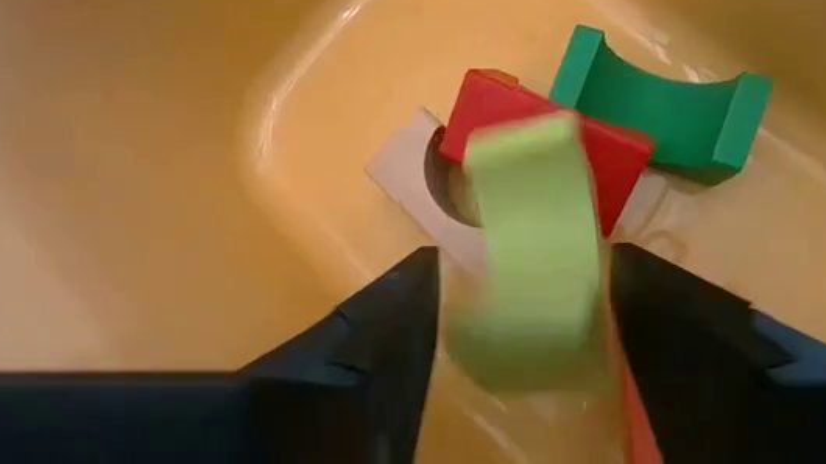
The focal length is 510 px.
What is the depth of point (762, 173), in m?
0.167
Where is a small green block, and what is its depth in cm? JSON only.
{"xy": [697, 116], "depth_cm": 15.5}
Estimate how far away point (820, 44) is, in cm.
12.7
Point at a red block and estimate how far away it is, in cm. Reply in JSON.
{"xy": [496, 100], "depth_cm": 14.8}
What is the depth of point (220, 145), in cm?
19.5
